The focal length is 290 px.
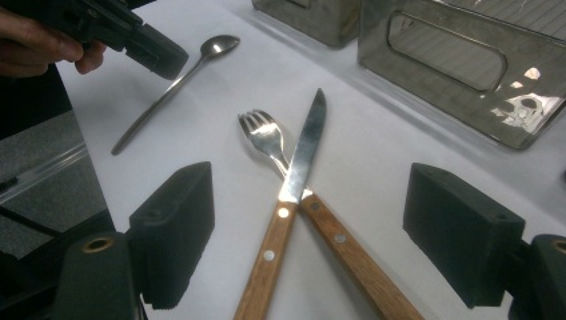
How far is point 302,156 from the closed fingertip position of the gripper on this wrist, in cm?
9.5

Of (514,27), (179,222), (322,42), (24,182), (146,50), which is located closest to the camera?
(179,222)

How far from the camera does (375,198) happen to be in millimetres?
188

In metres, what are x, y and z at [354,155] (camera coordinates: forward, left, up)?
(0.210, -0.052, 0.003)

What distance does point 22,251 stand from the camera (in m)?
0.947

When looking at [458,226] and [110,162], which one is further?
[110,162]

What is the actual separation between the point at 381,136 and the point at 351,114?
3.2 cm

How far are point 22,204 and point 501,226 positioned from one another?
141.5 centimetres

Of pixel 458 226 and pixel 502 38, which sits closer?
pixel 458 226

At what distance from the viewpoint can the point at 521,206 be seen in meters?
0.172

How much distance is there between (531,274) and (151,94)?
0.302 meters

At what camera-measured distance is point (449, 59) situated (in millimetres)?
247

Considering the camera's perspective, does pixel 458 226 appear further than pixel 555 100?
No

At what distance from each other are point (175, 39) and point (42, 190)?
3.644 feet

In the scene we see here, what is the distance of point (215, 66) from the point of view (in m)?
0.298

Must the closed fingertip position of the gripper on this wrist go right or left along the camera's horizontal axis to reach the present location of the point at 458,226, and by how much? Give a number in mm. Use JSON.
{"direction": "right", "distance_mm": 37}

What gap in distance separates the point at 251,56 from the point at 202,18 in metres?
0.117

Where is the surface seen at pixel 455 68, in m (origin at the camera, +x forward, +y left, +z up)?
(0.238, -0.143, 0.076)

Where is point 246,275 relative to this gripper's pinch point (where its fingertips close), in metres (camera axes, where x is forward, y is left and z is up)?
(0.057, 0.030, -0.061)

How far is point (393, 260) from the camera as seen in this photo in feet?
0.536

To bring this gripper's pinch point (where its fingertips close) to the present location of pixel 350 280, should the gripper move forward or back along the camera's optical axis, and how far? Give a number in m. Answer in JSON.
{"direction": "forward", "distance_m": 0.048}

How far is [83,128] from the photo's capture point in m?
0.269

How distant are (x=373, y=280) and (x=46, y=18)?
0.804ft

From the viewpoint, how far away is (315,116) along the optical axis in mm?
225

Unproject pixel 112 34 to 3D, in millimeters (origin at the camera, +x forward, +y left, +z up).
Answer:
(202, 119, 89)

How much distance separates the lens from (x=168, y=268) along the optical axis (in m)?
0.068

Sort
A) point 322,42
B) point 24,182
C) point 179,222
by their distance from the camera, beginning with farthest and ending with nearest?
1. point 24,182
2. point 322,42
3. point 179,222
